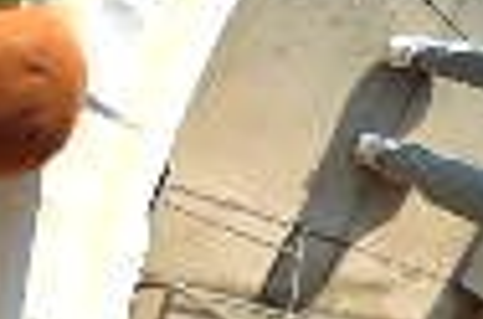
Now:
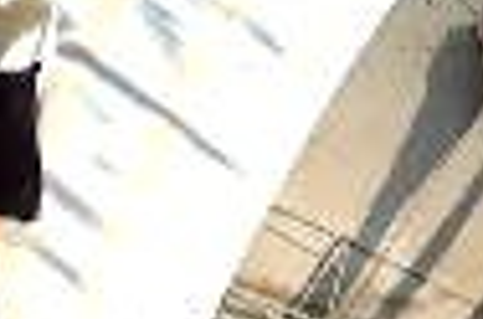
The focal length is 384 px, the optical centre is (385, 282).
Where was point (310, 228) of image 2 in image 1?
[264, 222]
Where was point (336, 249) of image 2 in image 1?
[292, 238]
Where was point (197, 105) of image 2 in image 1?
hidden
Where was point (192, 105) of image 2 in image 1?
hidden
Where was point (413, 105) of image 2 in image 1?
[353, 80]
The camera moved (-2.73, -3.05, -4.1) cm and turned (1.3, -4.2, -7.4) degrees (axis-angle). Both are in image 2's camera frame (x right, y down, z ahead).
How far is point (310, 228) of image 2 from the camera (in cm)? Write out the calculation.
Same point in image 1: (264, 222)
Lens distortion: small
With the camera's turn undone = (264, 222) rotated by (-1.3, 4.2, 7.4) degrees = (303, 219)
Disparity in y = 219 - 228 = -9 px, too small to triangulate
Depth by eye ≈ 110.0 cm
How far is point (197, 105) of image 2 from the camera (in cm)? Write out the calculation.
Same point in image 1: hidden, so can't triangulate
Depth by eye ≈ 20.8 cm
